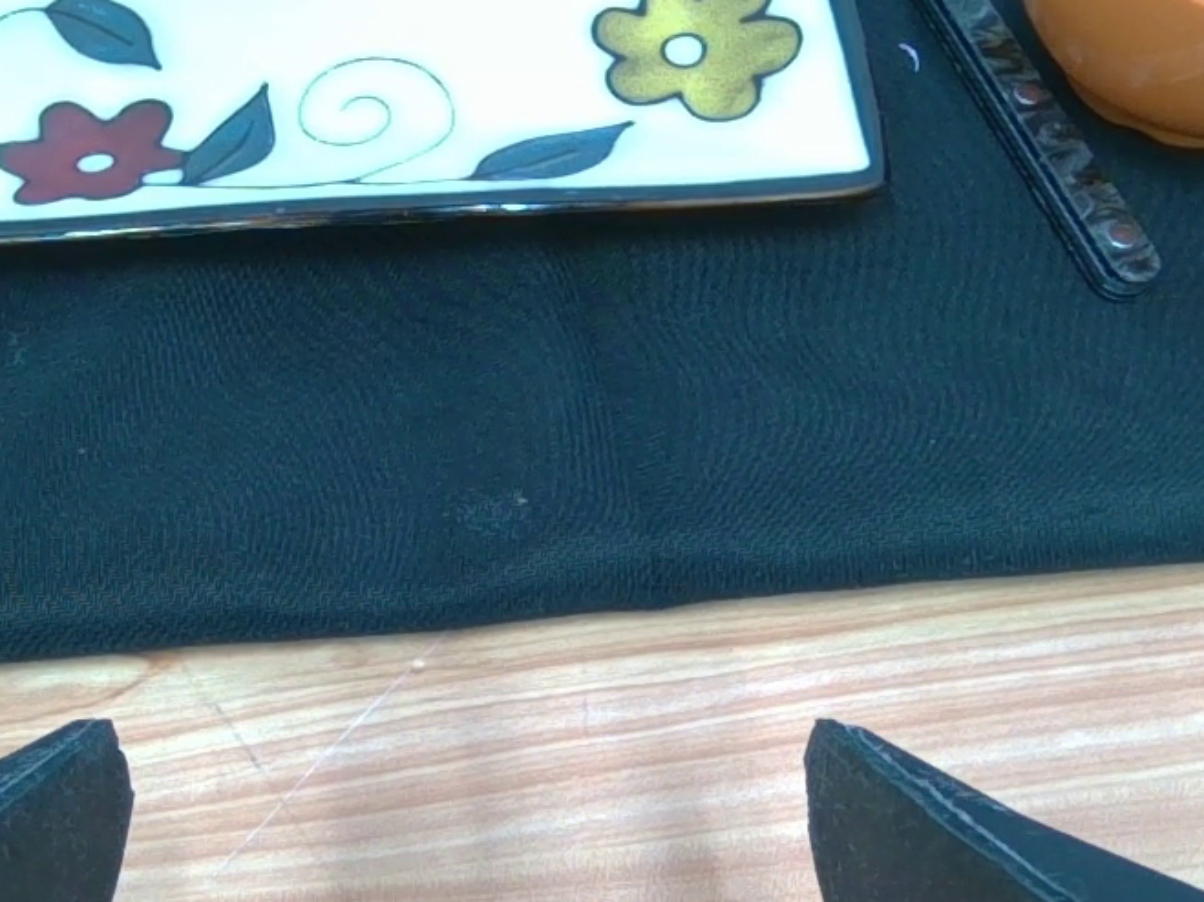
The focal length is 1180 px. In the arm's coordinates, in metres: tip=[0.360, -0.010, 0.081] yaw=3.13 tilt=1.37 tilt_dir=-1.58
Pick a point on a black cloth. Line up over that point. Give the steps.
Black cloth: at (550, 488)
Where the gripper would land: (472, 897)
Gap right in the picture: about 0.015 m
Gap up in the picture: about 0.076 m
Picture right, in the arm's axes = (cos(yaw), sin(yaw)) = (cos(3.13), sin(3.13)) = (-1.000, 0.012)
Picture up, in the arm's axes = (-sin(yaw), cos(yaw)) = (-0.012, -1.000)
Move = gap right * picture right + gap up * picture up = 0.015 * (-1.000, 0.012) + 0.076 * (-0.012, -1.000) = (-0.016, -0.076) m
Goal = tip + move = (0.360, -0.010) + (-0.016, -0.076) = (0.344, -0.086) m
Distance to move = sqrt((-0.016)^2 + (-0.076)^2) = 0.078 m
Lined up before the move (within 0.02 m)? 0.078 >= 0.02, so no
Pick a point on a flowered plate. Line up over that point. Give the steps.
Flowered plate: at (386, 92)
Where the gripper would land: (472, 897)
Gap right in the picture: about -0.020 m
Gap up in the picture: about 0.182 m
Picture right, in the arm's axes = (cos(yaw), sin(yaw)) = (cos(3.13), sin(3.13)) = (-1.000, 0.012)
Picture up, in the arm's axes = (-sin(yaw), cos(yaw)) = (-0.012, -1.000)
Move = gap right * picture right + gap up * picture up = -0.020 * (-1.000, 0.012) + 0.182 * (-0.012, -1.000) = (0.018, -0.182) m
Goal = tip + move = (0.360, -0.010) + (0.018, -0.182) = (0.378, -0.192) m
Distance to move = sqrt(0.018^2 + (-0.182)^2) = 0.183 m
Lined up before the move (within 0.02 m)? 0.183 >= 0.02, so no
